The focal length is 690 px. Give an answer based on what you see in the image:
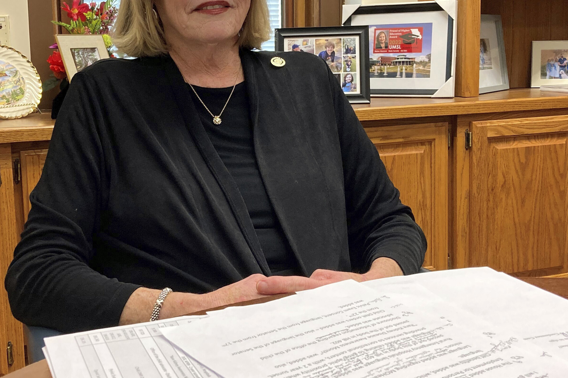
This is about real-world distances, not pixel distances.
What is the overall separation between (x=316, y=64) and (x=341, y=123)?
148 mm

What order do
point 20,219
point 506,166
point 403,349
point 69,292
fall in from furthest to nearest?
point 506,166 → point 20,219 → point 69,292 → point 403,349

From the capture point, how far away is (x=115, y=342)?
655 mm

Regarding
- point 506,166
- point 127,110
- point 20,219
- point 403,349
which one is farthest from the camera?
point 506,166

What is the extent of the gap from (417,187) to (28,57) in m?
1.38

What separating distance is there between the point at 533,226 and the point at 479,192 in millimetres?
266

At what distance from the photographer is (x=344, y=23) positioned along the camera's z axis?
2.58m

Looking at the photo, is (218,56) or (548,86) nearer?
(218,56)

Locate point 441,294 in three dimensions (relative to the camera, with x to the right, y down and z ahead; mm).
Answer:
(169, 113, 773)

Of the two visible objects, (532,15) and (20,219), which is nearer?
(20,219)

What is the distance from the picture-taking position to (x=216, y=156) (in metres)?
1.25

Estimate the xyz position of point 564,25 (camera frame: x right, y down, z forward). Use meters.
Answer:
(1.21, -0.71, 3.04)

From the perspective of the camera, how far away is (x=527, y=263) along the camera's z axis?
2.54 meters

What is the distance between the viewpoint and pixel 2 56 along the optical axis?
2.07 metres

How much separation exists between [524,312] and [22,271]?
0.76 metres

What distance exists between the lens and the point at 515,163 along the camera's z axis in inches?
96.5

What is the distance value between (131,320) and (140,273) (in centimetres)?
19

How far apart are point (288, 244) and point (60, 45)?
45.5 inches

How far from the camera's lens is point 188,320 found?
71 cm

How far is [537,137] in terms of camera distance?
2.48 m

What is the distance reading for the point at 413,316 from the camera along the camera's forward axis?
70 cm

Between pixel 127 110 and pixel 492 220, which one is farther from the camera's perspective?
pixel 492 220

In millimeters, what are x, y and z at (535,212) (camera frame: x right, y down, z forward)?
(881, 79, 2513)
